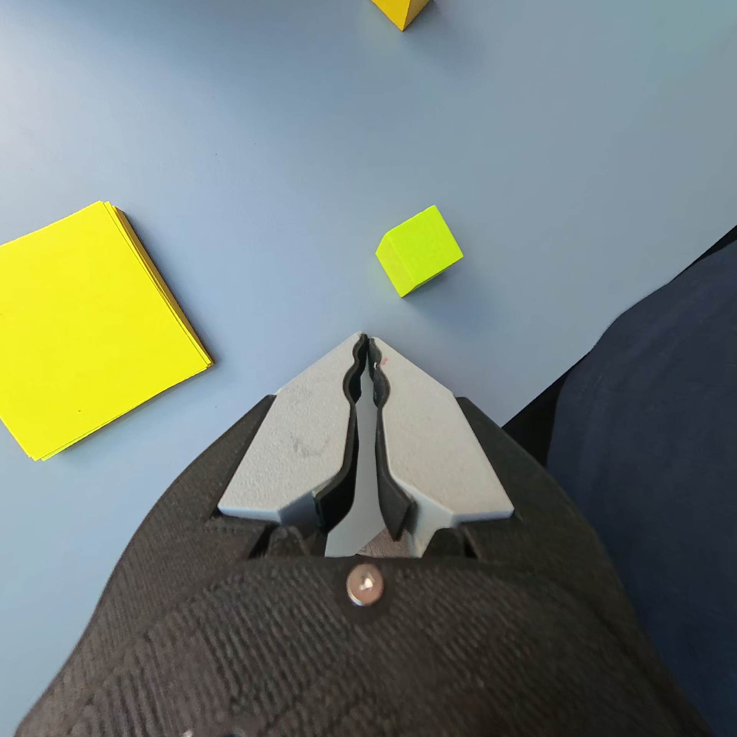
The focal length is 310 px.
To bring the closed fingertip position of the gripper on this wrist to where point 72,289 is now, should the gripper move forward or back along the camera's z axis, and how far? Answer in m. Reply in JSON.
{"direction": "back", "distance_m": 0.026}

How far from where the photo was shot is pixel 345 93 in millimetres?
150

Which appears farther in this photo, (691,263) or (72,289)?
(691,263)

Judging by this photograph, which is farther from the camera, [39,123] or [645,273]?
[645,273]

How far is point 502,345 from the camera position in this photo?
166mm

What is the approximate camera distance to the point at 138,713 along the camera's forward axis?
0.038 metres

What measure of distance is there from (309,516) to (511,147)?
19.8 cm

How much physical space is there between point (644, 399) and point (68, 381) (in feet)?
0.822

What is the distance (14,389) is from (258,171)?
137mm

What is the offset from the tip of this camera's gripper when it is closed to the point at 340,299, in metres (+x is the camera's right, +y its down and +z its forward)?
(-0.014, -0.019, 0.001)

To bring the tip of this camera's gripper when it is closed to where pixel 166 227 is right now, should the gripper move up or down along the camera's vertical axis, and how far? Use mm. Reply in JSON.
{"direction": "up", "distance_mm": 49}

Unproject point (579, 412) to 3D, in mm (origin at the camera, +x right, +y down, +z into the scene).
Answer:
(113, 24, 166)

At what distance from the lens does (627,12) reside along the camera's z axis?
0.561 feet

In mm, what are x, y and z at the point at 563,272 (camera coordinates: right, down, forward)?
(107, -53, 170)

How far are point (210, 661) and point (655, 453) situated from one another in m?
0.166

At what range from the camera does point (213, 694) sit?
0.040 m

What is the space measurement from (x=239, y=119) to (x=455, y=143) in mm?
106

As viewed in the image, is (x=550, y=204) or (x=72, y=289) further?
(x=550, y=204)

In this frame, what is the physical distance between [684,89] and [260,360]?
0.928 feet

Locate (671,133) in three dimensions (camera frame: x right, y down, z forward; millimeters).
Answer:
(174, -135, 177)

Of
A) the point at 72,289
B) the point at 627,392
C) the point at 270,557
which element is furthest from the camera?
the point at 627,392

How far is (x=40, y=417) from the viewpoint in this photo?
0.126m

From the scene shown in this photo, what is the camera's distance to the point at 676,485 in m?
0.119

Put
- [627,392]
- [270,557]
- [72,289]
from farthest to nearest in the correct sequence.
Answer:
[627,392] > [72,289] > [270,557]

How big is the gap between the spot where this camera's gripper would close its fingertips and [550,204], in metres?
0.125

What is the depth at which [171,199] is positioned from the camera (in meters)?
0.140

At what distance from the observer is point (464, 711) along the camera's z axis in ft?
0.126
